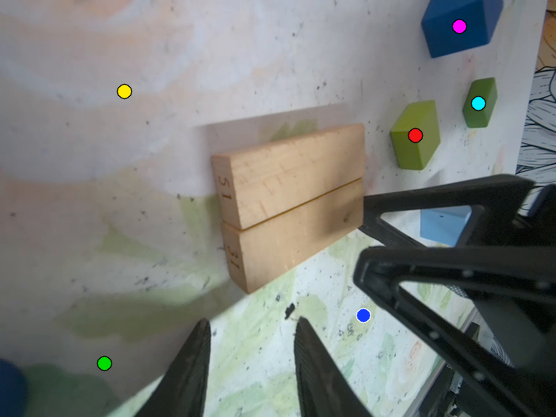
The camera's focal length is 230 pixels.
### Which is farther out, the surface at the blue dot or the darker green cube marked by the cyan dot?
The darker green cube marked by the cyan dot

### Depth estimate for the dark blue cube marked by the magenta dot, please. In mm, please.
155 millimeters

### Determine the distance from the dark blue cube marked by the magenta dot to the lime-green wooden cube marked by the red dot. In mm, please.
70 millimeters

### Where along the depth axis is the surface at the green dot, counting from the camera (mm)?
73 millimeters

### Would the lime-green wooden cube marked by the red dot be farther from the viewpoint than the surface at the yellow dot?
Yes

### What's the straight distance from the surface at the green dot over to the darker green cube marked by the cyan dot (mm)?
314 millimeters

